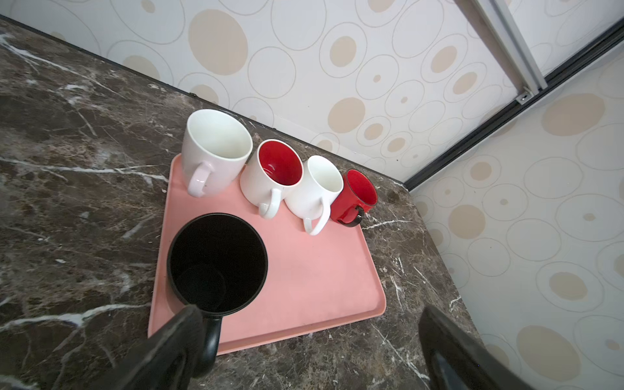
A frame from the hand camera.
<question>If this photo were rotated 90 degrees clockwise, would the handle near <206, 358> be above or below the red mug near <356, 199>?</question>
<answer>above</answer>
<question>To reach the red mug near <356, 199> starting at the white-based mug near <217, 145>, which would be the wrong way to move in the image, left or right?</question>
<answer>left</answer>
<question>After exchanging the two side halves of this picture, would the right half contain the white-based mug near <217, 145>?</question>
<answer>yes</answer>
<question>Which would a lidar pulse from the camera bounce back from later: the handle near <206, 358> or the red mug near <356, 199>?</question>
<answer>the red mug</answer>
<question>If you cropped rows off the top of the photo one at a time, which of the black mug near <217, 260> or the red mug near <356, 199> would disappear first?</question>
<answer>the red mug</answer>
